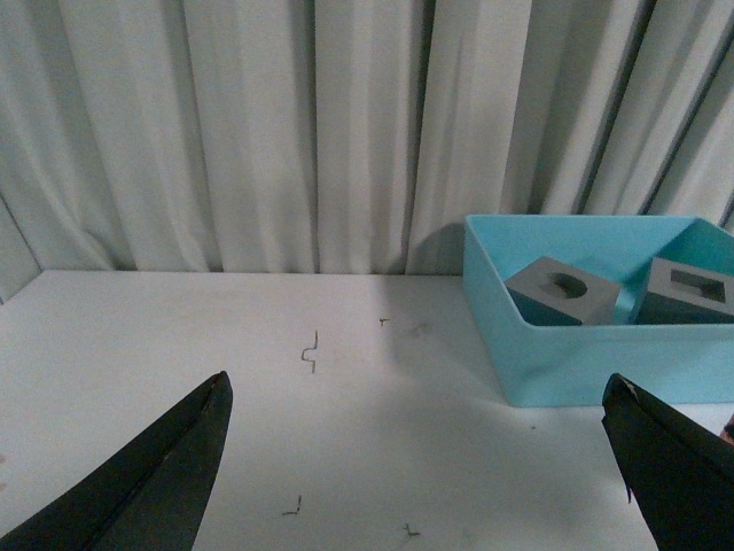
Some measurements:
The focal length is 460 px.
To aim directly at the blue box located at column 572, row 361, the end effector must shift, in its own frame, down.
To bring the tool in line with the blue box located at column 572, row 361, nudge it right.
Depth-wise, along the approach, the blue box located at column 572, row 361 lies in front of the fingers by 23.4 cm.
